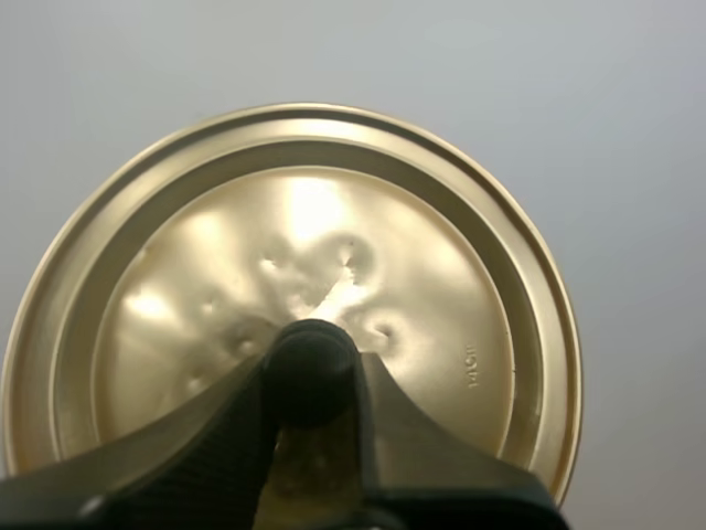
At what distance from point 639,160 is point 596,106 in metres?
0.050

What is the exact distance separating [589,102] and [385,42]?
155 mm

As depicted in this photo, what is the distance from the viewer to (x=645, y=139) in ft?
1.021

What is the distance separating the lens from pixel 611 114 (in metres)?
0.311

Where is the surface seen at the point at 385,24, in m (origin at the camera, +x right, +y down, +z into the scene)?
(0.018, -0.174, 0.309)

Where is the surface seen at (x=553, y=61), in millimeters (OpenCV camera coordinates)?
(142, -149, 313)

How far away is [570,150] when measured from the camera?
1.008 feet

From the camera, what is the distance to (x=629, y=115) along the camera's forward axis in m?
0.312

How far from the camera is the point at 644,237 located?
0.306 meters

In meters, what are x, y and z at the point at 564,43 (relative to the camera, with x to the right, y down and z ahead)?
(0.151, -0.164, 0.315)

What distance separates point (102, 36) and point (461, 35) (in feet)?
0.846

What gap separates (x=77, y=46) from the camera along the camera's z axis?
0.301 metres

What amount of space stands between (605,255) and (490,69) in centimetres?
15.8

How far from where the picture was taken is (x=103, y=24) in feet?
0.989

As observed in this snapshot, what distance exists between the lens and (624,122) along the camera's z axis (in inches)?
12.26

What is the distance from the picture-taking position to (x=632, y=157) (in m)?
0.310
